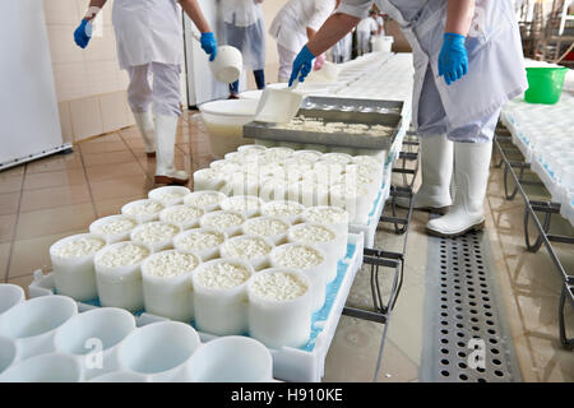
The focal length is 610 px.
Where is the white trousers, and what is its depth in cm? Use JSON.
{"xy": [440, 121], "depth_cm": 238.9}
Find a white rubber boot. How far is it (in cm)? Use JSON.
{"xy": [466, 191], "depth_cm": 234.7}
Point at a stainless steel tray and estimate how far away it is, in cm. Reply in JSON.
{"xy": [332, 137], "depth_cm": 202.7}
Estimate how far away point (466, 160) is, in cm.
227.4
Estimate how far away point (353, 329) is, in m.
1.826
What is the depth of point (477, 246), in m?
2.331
